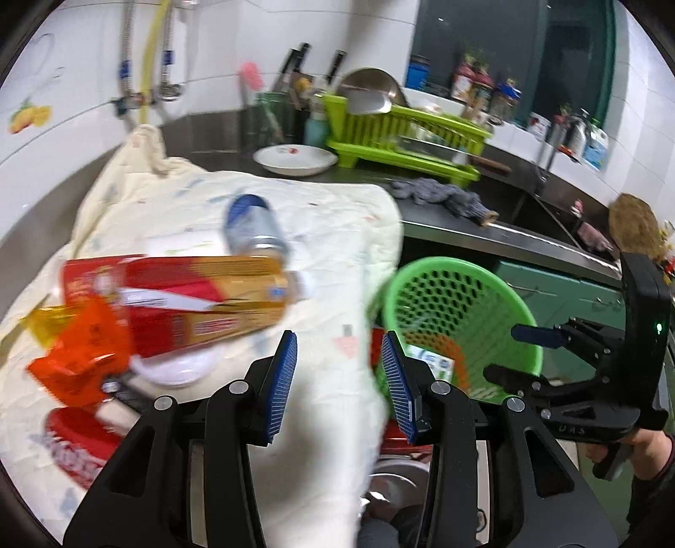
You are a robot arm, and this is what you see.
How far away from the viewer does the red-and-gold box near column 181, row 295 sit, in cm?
15.0 cm

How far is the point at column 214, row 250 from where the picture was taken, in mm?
244 mm

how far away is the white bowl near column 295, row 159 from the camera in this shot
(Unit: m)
0.586 m

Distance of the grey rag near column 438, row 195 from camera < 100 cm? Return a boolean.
True

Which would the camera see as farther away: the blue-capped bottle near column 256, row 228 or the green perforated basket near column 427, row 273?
The green perforated basket

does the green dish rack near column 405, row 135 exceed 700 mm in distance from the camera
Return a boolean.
False

